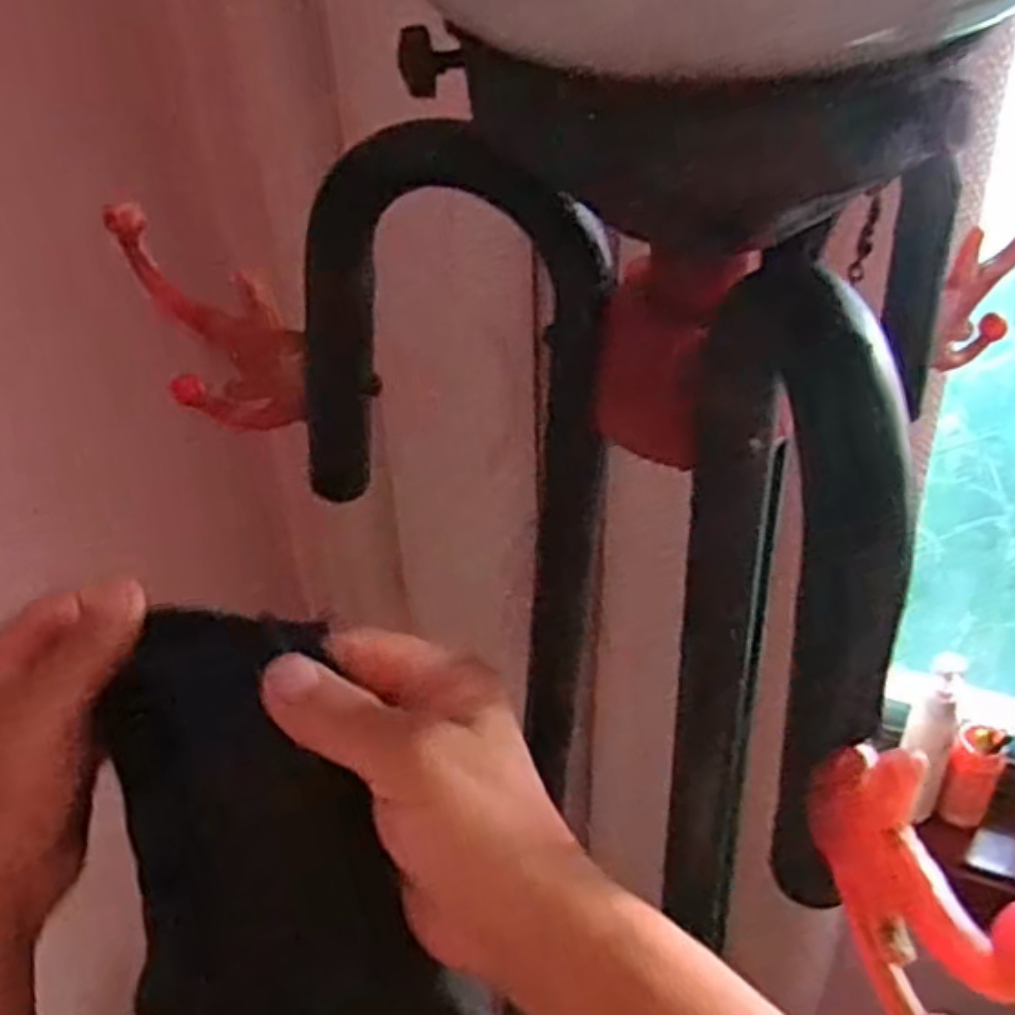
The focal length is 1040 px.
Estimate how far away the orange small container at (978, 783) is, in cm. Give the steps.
Opposite edges: (986, 725), (960, 829)
Physical size ≈ 10.6 cm
Size in the image = √((986 - 960)² + (829 - 725)²) = 107 px
Distance = focal length · physical size / size in the image = 1040 · 10.6 / 107 = 103.0 cm
